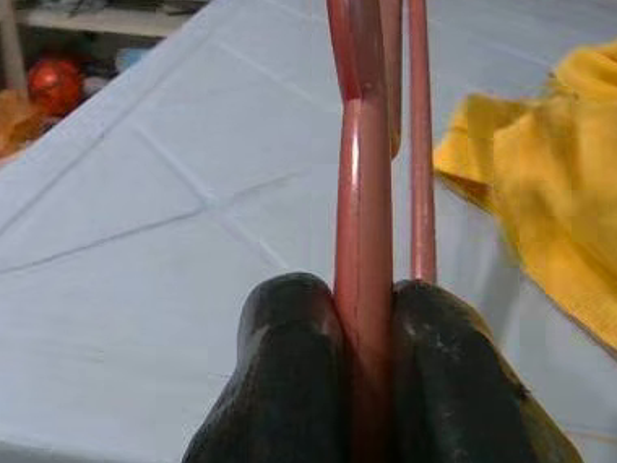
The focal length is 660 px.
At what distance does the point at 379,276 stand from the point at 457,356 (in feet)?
0.062

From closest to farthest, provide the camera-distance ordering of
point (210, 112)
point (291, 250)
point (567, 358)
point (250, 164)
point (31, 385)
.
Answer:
point (31, 385) → point (567, 358) → point (291, 250) → point (250, 164) → point (210, 112)

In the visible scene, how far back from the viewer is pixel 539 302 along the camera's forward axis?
228 mm

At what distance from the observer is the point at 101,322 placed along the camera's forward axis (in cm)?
19.8

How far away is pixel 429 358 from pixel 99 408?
12.2 cm

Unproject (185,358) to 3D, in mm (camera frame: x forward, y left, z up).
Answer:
(188, 35, -36)

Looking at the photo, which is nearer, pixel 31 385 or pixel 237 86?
pixel 31 385

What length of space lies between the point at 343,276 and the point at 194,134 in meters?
0.260

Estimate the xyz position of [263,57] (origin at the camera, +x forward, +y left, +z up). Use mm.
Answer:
(460, 30, 118)

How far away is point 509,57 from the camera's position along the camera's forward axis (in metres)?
0.520

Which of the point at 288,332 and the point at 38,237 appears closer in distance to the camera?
the point at 288,332

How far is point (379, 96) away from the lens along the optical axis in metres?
0.100

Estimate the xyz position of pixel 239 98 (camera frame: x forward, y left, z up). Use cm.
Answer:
(38.6, 3.9, 7.6)

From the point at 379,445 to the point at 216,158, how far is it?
0.247 metres

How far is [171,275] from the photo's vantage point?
0.224 m

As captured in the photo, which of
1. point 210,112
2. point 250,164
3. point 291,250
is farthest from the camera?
point 210,112

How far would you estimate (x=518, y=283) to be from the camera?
0.239 m

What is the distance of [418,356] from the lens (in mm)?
71

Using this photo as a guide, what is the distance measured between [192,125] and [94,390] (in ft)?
0.634

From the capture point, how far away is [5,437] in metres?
0.159

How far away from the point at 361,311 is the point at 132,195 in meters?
0.204

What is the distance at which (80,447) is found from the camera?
15.9 cm

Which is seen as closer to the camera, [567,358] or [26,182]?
[567,358]
